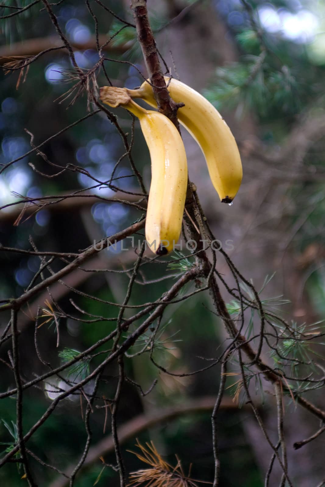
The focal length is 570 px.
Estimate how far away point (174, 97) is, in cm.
67.4
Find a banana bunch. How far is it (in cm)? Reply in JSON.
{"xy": [176, 155], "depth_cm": 61.4}
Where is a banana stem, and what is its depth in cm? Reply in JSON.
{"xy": [121, 99], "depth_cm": 64.0}
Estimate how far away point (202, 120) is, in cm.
67.3
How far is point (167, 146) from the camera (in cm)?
61.8
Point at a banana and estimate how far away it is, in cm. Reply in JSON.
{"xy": [161, 171], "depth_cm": 60.7}
